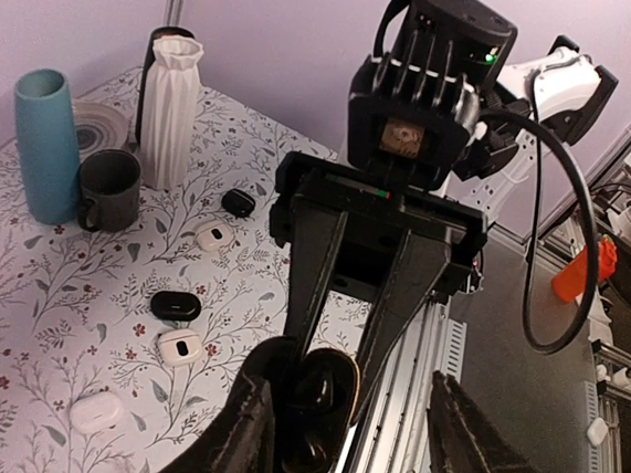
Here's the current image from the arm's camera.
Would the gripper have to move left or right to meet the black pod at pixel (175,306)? Left.
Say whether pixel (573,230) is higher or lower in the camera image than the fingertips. Higher.
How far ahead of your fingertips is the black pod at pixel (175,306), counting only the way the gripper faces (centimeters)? About 26.7 centimeters.
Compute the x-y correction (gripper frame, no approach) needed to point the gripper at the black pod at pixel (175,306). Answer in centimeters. 22.1 centimeters left / 21.5 centimeters down.
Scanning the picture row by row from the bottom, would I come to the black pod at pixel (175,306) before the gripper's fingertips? No.
